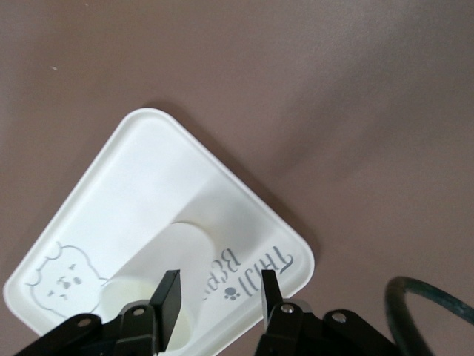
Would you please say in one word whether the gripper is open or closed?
Open
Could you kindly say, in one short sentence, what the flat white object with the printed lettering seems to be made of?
It seems to be made of plastic.
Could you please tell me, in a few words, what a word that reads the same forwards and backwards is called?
A palindrome
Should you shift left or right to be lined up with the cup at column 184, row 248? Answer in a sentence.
From the hand's current position, the cup at column 184, row 248 is to the left.
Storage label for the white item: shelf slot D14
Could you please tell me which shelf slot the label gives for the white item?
Slot D14
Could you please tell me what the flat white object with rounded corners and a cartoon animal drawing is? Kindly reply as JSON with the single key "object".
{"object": "tray"}
